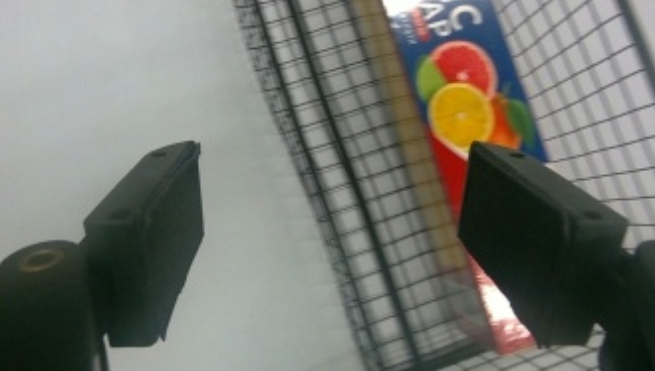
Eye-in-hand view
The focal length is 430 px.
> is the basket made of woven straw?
no, it's wire mesh.
> What's the range from the camera to point (640,187)? Reply in plain English.
The photo places point (640,187) at a depth of 263 millimeters.
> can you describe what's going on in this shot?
a gripper with two dark jaws is positioned over a wire mesh basket on a pale, plain surface. inside the basket there's a long, colourful box with fruit pictures on it. the jaws are open and the right one covers part of the box.
> How far is the point located at (463,104) located from point (624,209)? Reply in plain English.
Measured point to point, the point located at (463,104) and point (624,209) are 139 millimeters apart.
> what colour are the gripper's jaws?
they're black.
> How far does point (640,187) sit from point (302,14)? Reply in plain English.
Point (302,14) and point (640,187) are 223 millimeters apart.
> In this image, which is closer: point (515,16) or the point located at (463,104)? Reply in plain English.
Between the point located at (463,104) and point (515,16), the nearer to the camera turns out to be the point located at (463,104).
